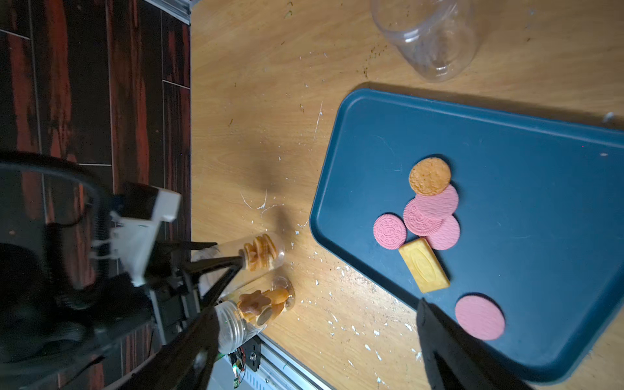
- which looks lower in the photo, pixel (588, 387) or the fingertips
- Pixel (588, 387).
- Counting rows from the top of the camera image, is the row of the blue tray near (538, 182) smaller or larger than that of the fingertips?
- Smaller.
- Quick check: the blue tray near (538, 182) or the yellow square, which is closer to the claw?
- The yellow square.
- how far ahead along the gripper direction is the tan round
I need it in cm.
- 17 cm.
